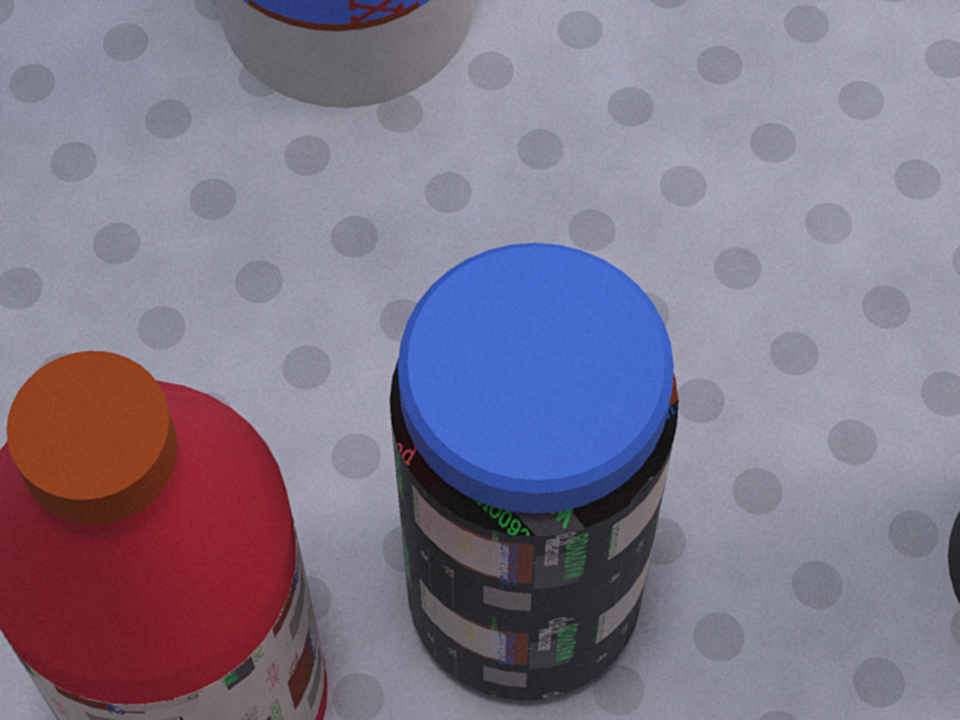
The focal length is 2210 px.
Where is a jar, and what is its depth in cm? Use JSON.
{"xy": [531, 465], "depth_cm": 43.7}
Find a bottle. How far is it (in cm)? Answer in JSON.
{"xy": [150, 553], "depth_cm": 42.6}
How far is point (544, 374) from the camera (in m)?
0.445
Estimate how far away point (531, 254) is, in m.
0.456
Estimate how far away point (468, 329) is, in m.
0.449
